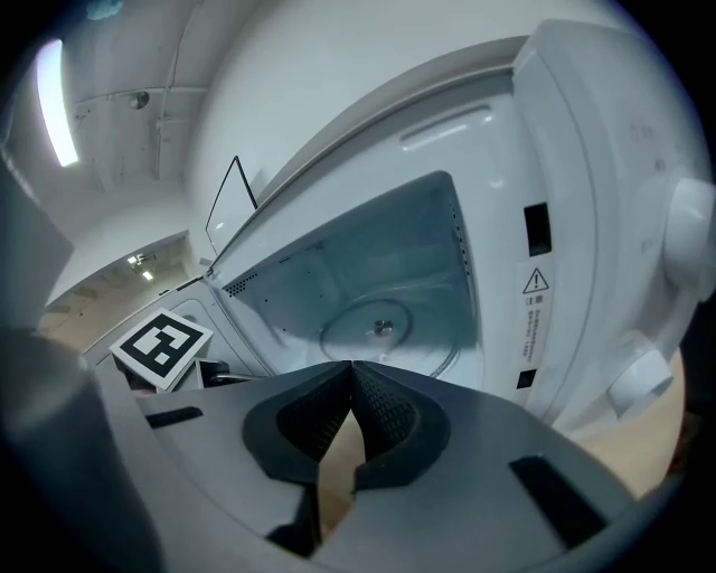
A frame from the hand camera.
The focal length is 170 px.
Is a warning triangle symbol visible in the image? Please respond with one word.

Yes

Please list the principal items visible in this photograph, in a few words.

Microwave oven, gripper jaws, black-and-white square marker, ceiling light

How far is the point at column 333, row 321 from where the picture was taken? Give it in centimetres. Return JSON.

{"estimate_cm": 36.5}

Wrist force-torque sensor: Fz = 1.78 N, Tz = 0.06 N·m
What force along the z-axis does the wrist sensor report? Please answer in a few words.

1.78 N

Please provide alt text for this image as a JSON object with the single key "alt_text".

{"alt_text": "Fisheye view from a gripper facing the open interior of a white microwave oven"}

